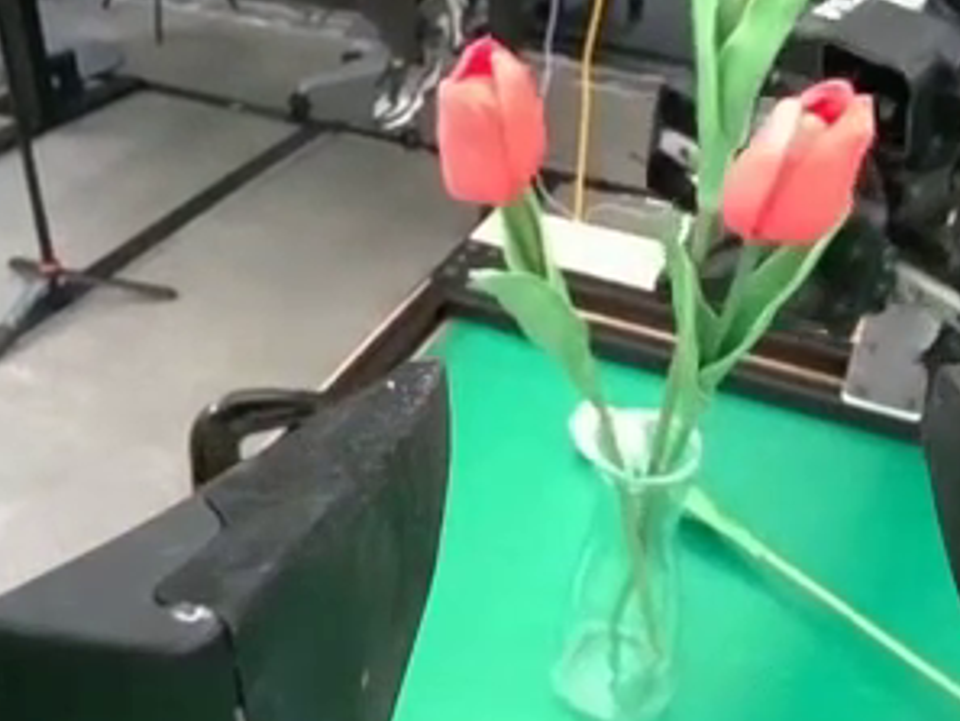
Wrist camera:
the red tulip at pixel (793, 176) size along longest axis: 47 mm
